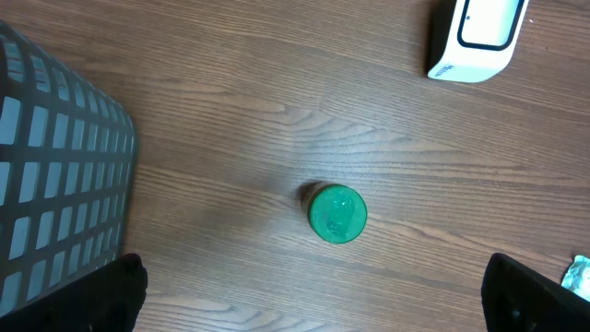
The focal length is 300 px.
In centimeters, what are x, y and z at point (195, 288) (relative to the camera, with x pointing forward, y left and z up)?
(40.6, 13.7, -16.5)

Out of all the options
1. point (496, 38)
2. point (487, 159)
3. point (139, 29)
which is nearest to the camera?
point (496, 38)

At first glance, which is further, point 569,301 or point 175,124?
point 175,124

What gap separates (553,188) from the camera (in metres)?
0.446

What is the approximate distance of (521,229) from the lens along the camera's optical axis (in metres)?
0.441

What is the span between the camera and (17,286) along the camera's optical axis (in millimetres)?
193

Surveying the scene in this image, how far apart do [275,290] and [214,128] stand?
237 mm

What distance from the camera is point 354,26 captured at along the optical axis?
1.393 ft

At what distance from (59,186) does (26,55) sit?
9.2 cm

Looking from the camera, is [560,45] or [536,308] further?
[560,45]

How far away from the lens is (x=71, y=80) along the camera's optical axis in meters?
0.231

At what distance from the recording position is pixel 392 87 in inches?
16.84

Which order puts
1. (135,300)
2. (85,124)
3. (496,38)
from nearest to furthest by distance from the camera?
(135,300), (85,124), (496,38)

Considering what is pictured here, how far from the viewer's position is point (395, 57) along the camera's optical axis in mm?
429

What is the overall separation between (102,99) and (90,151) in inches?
2.43

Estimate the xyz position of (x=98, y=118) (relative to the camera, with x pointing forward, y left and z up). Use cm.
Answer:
(26.4, 17.7, 4.3)

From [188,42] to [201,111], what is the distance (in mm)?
95

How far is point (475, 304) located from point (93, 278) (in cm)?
50.8

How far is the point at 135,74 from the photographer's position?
15.81 inches

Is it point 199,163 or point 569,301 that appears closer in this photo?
point 569,301

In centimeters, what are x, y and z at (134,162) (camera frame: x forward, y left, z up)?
(38.4, 21.0, 0.5)

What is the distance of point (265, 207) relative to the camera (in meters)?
0.413

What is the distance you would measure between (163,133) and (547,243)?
57.9 cm
